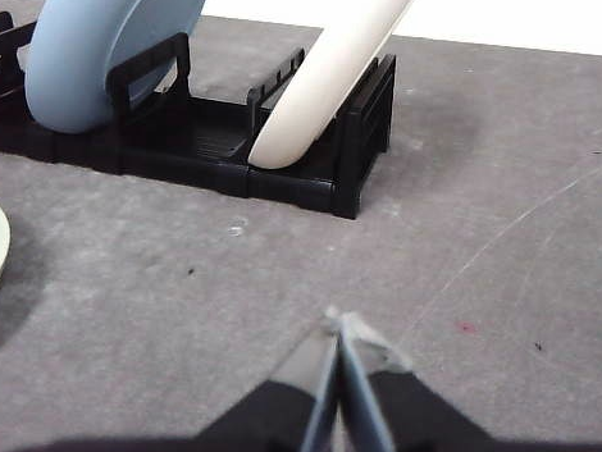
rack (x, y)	<306, 167>
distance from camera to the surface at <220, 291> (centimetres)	32.7
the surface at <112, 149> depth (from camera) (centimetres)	42.4
